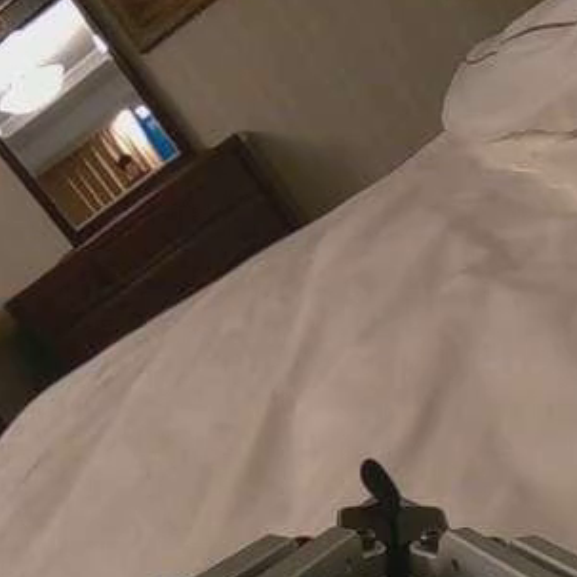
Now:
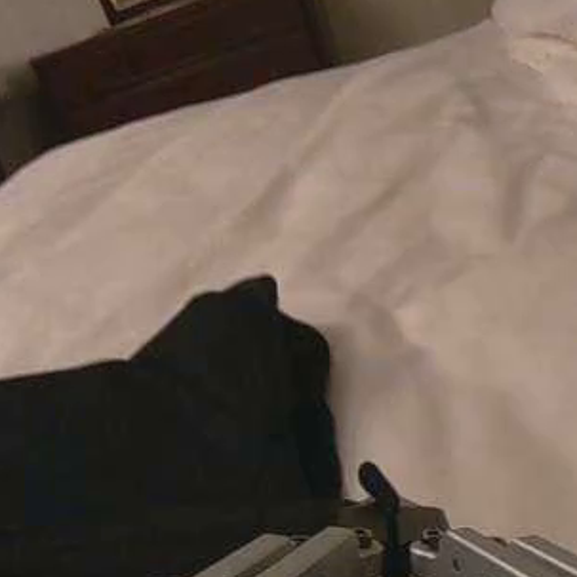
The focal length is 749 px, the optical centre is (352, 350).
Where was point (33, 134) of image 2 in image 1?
[22, 375]
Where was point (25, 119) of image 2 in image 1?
[12, 363]
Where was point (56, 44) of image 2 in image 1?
[27, 280]
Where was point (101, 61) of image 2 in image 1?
[73, 285]
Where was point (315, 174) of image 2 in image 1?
[315, 396]
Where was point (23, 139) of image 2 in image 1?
[14, 384]
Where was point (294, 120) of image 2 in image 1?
[272, 310]
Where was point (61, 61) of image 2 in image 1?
[34, 296]
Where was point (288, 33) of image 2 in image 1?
[245, 203]
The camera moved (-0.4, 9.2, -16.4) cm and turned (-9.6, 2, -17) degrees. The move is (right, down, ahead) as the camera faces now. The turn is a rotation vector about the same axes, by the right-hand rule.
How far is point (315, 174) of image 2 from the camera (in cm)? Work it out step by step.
Same point in image 1: (315, 396)
Lens distortion: small
Without the rotation = (315, 396) rotated by (9.6, -2, 17) degrees = (295, 255)
Shift in y = 255 - 174 = 81 px
Pixels from centre = 255 - 350 = -95 px
Depth = (focal length * move down - pixels from centre * move ahead) / shift = (749 * 9.2 - (-95) * (-16.4)) / 81 = (6890.8 - 1558) / 81 = 5332.8 / 81 = 65.8 cm
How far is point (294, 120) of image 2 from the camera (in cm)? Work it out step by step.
Same point in image 1: (272, 310)
Lens distortion: small
Without the rotation = (272, 310) rotated by (9.6, -2, 17) degrees = (278, 157)
Shift in y = 157 - 120 = 37 px
Pixels from centre = 157 - 350 = -193 px
Depth = (focal length * move down - pixels from centre * move ahead) / shift = (749 * 9.2 - (-193) * (-16.4)) / 37 = (6890.8 - 3165.2) / 37 = 3725.6 / 37 = 100.7 cm
